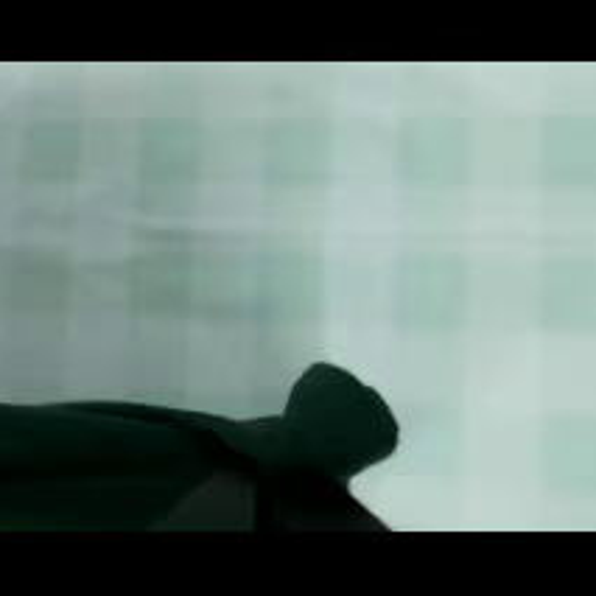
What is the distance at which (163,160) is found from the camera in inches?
15.96

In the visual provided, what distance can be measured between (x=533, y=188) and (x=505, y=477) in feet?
0.54

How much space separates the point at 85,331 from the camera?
39.4cm

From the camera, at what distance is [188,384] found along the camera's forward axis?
15.06 inches

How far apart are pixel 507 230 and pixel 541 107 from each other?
0.241ft

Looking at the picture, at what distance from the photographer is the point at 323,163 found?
15.76 inches

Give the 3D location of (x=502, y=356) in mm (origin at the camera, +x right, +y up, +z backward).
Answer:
(115, -33, -368)

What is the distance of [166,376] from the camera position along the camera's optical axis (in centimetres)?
38.5

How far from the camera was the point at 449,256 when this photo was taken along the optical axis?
38.2 centimetres

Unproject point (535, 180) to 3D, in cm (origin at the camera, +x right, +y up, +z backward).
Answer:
(13.6, 6.7, -38.2)

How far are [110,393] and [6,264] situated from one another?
4.14 inches

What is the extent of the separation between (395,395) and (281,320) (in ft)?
0.26

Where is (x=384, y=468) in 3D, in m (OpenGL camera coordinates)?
(0.049, -0.097, -0.363)

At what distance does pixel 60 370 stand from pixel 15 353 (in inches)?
1.22

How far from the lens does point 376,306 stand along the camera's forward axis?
0.38 metres

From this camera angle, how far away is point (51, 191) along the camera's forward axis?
404 millimetres

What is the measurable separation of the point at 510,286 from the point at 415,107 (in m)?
0.12

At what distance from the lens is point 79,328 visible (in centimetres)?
39.4
